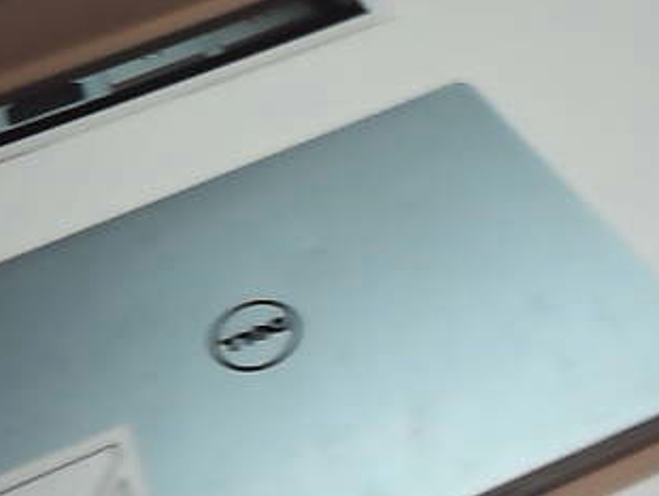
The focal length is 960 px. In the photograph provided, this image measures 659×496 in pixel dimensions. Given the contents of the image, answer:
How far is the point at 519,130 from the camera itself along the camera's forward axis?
50.7cm

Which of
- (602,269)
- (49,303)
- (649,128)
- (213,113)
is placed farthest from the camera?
(213,113)

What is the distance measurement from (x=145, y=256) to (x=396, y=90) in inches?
7.16

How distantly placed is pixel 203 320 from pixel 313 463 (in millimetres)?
93

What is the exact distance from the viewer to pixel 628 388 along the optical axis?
1.183 ft

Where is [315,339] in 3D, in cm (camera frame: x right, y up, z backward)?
(-0.6, -3.9, -40.5)

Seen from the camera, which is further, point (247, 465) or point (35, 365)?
point (35, 365)

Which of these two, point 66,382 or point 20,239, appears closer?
point 66,382

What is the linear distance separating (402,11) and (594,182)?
199 millimetres

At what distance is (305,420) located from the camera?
1.237ft

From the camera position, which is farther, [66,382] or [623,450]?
[66,382]

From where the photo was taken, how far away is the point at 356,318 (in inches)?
16.10

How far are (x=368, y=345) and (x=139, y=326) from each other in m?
0.11

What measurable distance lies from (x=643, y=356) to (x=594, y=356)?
18mm

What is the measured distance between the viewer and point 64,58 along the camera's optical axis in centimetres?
65.4

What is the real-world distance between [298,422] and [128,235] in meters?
0.15

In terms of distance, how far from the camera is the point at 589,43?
0.55m

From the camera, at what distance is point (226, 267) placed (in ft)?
1.46

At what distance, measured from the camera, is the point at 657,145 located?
479 mm

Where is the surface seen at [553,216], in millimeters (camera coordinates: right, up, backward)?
(99, 14, -429)

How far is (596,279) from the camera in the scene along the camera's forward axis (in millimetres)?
400

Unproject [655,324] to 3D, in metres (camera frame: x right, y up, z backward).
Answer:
(0.127, -0.030, -0.379)

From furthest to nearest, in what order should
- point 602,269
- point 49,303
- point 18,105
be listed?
point 18,105
point 49,303
point 602,269
